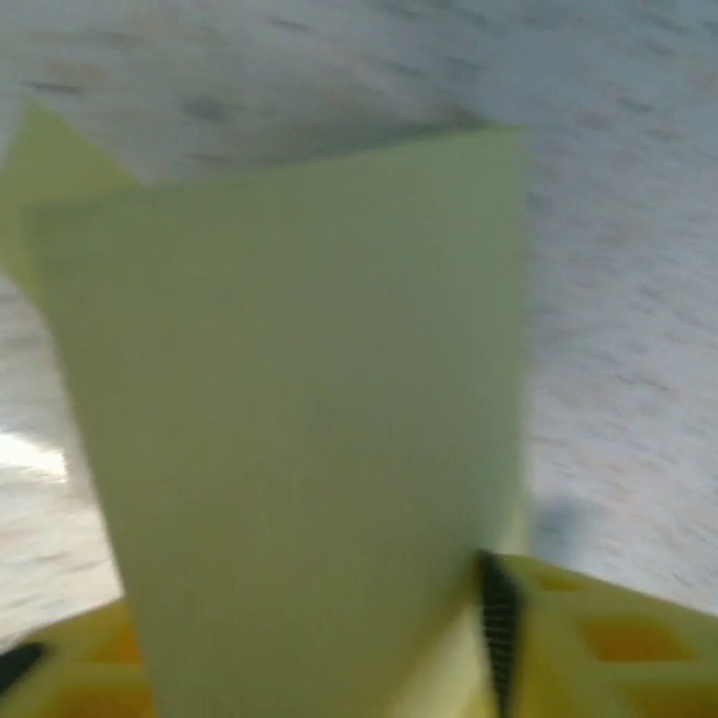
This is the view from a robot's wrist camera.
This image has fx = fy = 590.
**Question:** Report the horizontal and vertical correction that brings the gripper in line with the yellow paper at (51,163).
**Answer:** left by 0.048 metres, then up by 0.061 metres

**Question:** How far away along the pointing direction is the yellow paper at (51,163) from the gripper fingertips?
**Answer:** 0.019 metres

